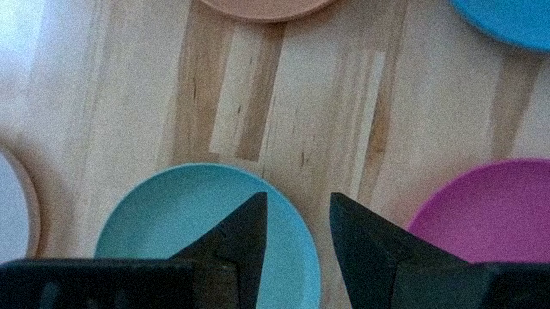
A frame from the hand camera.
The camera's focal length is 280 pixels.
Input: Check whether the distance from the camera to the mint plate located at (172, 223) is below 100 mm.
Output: No
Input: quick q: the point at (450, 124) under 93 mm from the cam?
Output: No
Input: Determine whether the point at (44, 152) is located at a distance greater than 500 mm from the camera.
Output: No
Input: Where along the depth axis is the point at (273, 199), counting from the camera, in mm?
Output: 225 mm
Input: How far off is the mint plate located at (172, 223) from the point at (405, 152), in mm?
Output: 208 mm
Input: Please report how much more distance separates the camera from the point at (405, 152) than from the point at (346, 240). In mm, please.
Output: 147 mm
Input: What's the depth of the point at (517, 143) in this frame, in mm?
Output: 229 mm
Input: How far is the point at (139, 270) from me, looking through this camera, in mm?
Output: 35 mm
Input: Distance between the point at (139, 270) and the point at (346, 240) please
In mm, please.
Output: 66 mm
